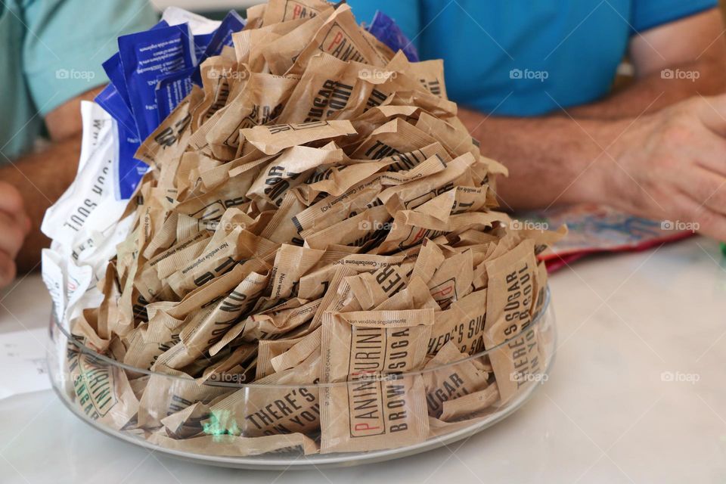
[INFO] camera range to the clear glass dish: 47.4 cm
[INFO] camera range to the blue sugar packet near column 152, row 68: 53.0 cm
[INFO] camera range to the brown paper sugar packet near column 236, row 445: 47.9 cm
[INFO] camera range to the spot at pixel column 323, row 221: 48.6 cm
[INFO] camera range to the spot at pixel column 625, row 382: 58.5 cm
